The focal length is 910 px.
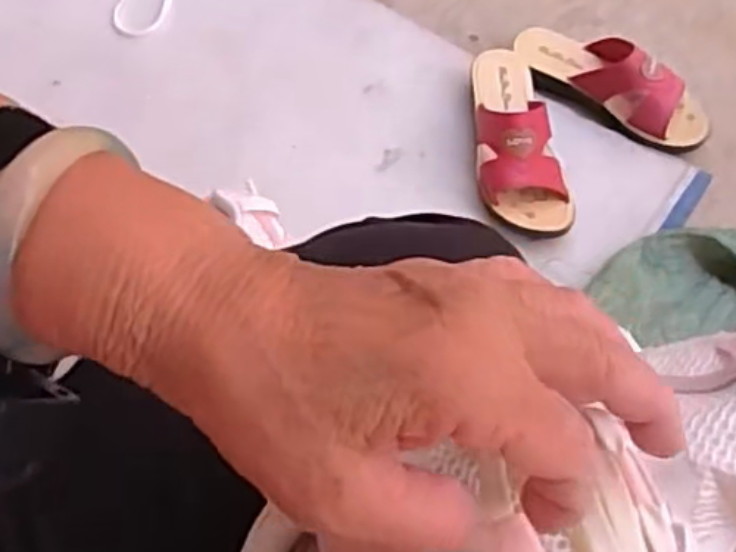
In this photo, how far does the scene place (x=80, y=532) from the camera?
1.163 ft

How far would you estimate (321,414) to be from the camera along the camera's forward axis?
0.718 feet

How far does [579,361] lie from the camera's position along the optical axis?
0.24 metres

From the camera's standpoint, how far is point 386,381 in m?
0.22

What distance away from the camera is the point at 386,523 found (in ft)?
0.74

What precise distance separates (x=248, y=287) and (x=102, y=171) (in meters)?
0.06

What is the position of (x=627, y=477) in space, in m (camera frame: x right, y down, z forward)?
(0.080, 0.061, 0.284)

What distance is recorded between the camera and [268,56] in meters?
1.05

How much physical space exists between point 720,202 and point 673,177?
5.5cm

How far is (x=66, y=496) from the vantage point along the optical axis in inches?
14.00

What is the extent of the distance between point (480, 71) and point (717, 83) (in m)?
0.28

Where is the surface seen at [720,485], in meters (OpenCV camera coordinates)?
(0.108, 0.063, 0.280)

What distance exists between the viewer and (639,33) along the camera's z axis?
1031 millimetres

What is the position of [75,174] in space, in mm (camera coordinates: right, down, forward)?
(-76, -27, 243)

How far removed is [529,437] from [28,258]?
13.2 centimetres

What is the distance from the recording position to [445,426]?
8.67 inches
